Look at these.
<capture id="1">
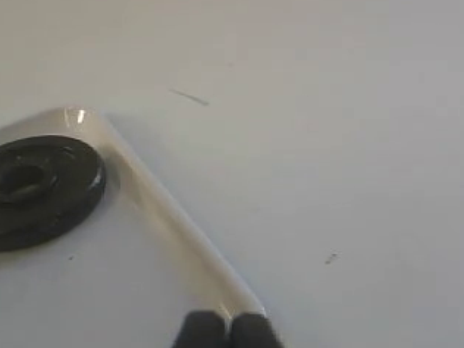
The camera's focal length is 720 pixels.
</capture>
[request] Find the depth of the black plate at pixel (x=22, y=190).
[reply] 41.8 centimeters
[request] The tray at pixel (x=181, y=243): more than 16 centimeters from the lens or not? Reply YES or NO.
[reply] YES
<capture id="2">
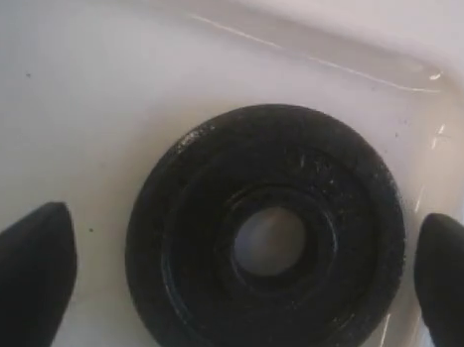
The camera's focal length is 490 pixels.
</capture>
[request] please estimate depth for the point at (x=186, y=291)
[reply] 16.0 centimeters
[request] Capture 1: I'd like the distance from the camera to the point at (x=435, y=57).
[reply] 48.9 centimeters
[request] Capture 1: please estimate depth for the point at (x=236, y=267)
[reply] 36.2 centimeters
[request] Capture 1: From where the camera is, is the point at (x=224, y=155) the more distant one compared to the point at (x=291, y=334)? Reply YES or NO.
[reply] YES
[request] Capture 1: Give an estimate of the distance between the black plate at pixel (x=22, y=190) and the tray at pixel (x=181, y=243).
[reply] 10.5 centimeters
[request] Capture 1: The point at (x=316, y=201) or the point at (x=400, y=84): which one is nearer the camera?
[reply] the point at (x=316, y=201)
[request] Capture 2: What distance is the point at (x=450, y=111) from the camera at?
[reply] 17.7 centimeters
